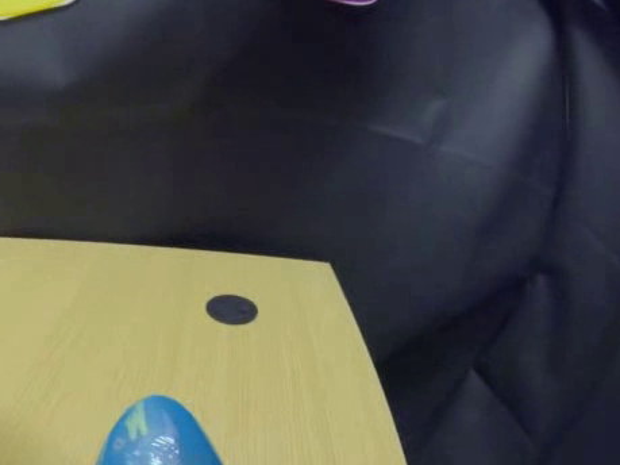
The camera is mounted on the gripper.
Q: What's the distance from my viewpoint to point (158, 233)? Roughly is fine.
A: 59 cm, roughly.
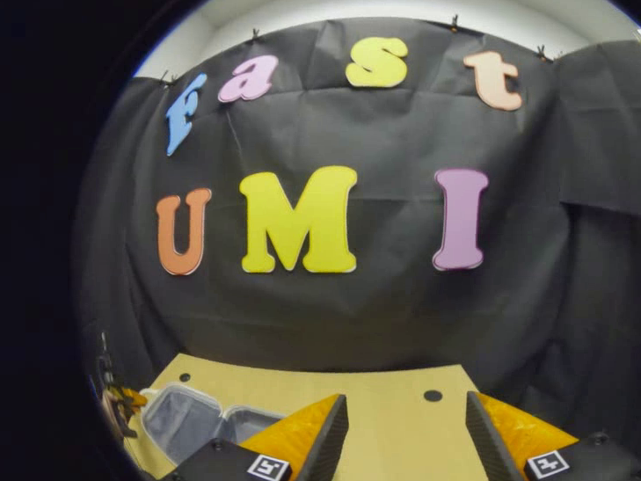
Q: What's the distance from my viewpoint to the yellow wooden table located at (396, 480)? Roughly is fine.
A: 35 cm, roughly.
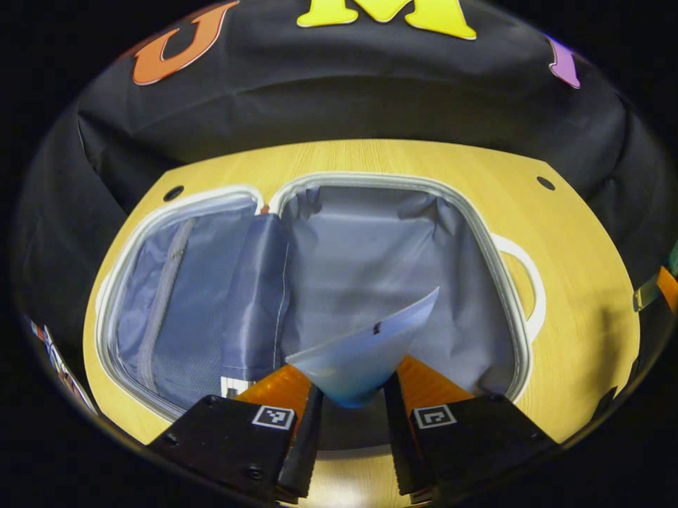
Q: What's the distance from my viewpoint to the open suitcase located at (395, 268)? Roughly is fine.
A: 23 cm, roughly.
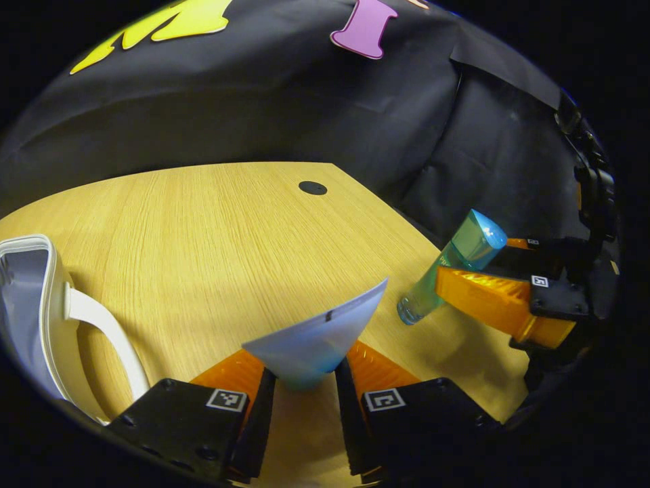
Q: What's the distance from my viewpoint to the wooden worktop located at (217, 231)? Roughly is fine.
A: 24 cm, roughly.
